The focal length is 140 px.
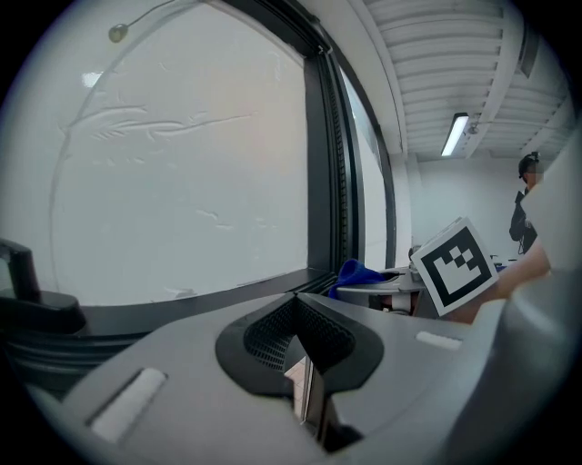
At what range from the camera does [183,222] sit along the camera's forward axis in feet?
0.42

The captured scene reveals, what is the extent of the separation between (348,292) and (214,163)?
24.4 cm

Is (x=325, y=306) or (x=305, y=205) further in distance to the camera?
(x=305, y=205)

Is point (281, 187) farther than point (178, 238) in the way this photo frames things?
Yes

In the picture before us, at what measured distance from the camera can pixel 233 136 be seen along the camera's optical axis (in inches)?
6.69

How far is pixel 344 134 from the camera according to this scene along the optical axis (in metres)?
0.27

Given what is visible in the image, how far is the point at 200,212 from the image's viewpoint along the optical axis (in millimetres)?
144

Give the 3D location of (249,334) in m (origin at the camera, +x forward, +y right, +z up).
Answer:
(0.059, -0.023, -0.054)

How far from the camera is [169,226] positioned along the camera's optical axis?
118mm

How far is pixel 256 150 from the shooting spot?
0.20m

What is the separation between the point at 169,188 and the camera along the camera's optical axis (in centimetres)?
11.7

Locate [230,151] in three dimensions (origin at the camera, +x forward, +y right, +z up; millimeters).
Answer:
(169, -89, 110)

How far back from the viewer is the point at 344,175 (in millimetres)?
258

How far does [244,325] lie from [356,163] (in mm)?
348

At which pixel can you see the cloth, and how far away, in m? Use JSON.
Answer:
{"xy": [356, 272], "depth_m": 0.177}

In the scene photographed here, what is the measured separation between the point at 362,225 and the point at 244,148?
0.28 metres

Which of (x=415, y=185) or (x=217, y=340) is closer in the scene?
(x=217, y=340)

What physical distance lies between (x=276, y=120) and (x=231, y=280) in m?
0.30
